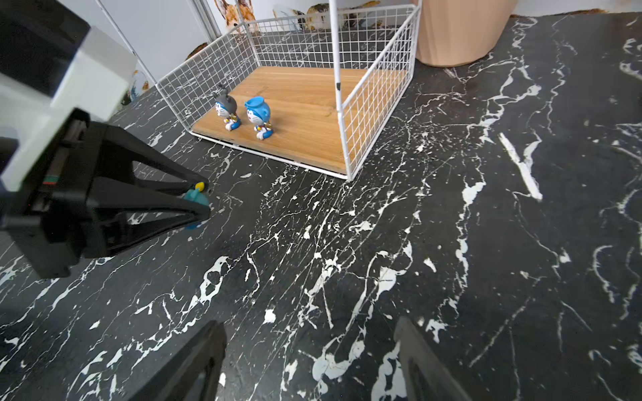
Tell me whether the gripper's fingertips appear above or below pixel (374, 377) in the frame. In the frame, the gripper's fingertips are above pixel (374, 377).
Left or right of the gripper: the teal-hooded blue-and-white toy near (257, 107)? Left, as far as I can tell.
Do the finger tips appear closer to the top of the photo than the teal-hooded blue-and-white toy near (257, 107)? No.
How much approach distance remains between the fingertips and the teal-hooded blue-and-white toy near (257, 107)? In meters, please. 0.226 m along the approach axis.
